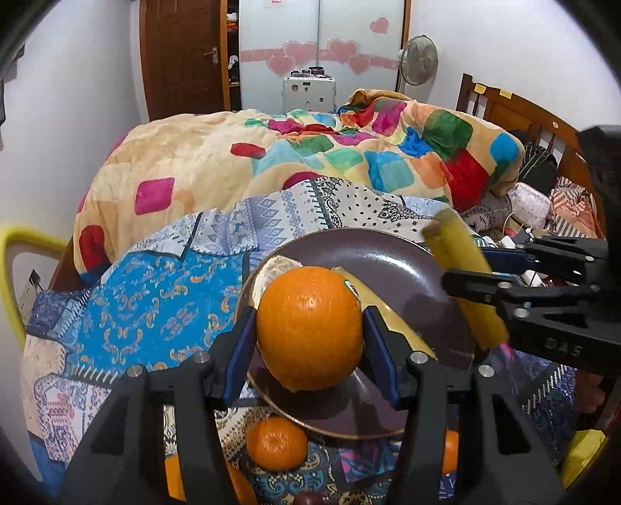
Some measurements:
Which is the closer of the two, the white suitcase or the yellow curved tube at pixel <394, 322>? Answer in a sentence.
Out of the white suitcase and the yellow curved tube at pixel <394, 322>, closest to the camera is the yellow curved tube.
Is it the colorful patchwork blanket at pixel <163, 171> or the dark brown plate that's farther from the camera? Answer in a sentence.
When the colorful patchwork blanket at pixel <163, 171> and the dark brown plate are compared by camera distance, the farther is the colorful patchwork blanket.
